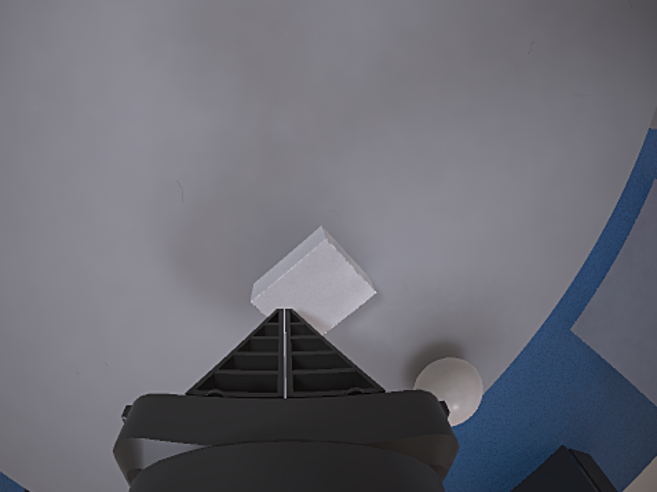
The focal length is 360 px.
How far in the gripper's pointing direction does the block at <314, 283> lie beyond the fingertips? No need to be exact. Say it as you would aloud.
one centimetre
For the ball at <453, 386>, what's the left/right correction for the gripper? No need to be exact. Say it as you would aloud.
nine centimetres to the right
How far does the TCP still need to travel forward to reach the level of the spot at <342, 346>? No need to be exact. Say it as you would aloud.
three centimetres
